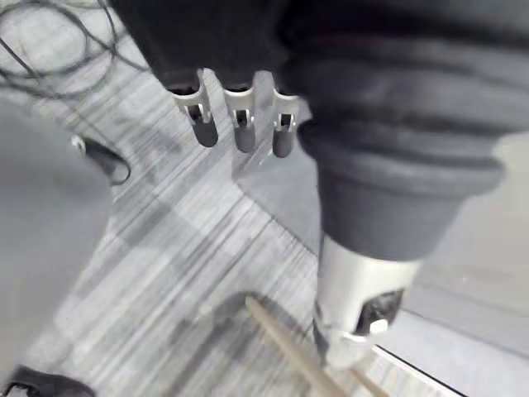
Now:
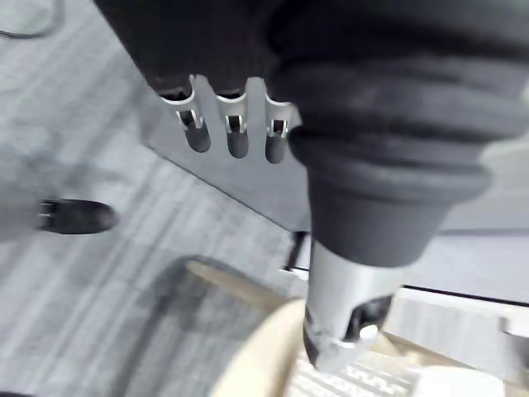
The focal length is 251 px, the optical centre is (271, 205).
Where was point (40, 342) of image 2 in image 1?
[112, 346]
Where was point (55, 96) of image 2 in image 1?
[174, 130]
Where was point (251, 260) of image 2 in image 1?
[303, 306]
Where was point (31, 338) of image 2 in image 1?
[106, 341]
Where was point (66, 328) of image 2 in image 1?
[135, 338]
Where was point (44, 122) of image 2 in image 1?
[160, 152]
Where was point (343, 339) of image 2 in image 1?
on the gripper
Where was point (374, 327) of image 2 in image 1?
on the gripper
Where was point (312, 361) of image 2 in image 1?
on the gripper
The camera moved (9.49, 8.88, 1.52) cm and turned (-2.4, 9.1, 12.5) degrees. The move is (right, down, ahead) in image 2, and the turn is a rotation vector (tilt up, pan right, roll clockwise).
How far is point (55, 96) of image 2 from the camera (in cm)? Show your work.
In image 1: (174, 130)
Lens distortion: small
With the camera's turn undone = (174, 130) rotated by (2.4, -9.1, -12.5) degrees = (106, 141)
Disparity in x = 106 − 55 = 51 px
Pixels from centre = 106 − 271 = -165 px
Depth = (focal length × move right − pixels from centre × move ahead) ÷ disparity = (251 × 9.49 − (-165) × 1.52) ÷ 51 = (2381.99 − (-250.8)) ÷ 51 = 2632.79 ÷ 51 = 51.6 cm
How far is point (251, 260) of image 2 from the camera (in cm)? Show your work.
In image 1: (303, 306)
Lens distortion: small
With the camera's turn undone = (303, 306) rotated by (2.4, -9.1, -12.5) degrees = (282, 288)
Disparity in x = 282 − 251 = 31 px
Pixels from centre = 282 − 271 = 11 px
Depth = (focal length × move right − pixels from centre × move ahead) ÷ disparity = (251 × 9.49 − 11 × 1.52) ÷ 31 = (2381.99 − 16.72) ÷ 31 = 2365.27 ÷ 31 = 76.3 cm
